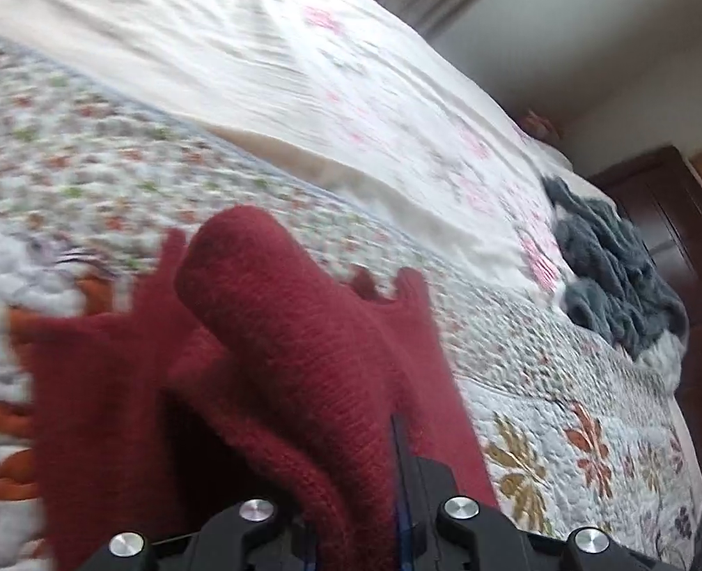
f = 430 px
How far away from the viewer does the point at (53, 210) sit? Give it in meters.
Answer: Looks like 0.194 m.
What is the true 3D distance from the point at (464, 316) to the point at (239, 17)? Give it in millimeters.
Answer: Somewhere around 490 mm.
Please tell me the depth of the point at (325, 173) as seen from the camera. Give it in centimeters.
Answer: Close to 41.9 cm.
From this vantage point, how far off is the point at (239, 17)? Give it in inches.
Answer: Somewhere near 19.1 in.
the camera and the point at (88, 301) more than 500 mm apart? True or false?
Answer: False
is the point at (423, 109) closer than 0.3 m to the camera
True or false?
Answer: False
